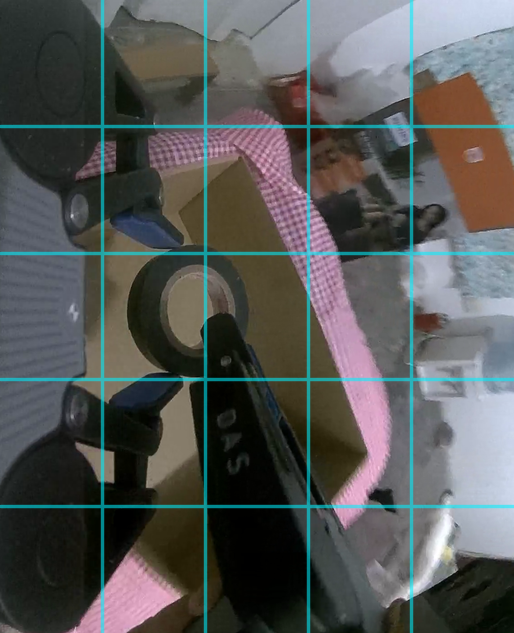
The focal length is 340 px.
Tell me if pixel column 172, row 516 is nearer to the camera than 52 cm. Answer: yes
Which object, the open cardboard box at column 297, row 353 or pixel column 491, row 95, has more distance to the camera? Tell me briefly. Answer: The more distant is pixel column 491, row 95.
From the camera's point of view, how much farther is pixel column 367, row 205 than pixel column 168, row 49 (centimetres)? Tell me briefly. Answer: Around 37.8 cm deeper.
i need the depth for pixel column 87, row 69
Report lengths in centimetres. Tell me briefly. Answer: I'd estimate 4.9 cm.
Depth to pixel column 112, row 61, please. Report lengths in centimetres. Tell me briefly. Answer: Roughly 5.8 cm from the viewpoint.
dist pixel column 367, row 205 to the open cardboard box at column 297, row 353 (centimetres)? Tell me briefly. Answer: It comes to 87.9 cm.
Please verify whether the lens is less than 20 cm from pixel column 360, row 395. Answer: no
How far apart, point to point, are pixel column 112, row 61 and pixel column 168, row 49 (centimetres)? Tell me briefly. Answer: The distance is about 88.0 cm.
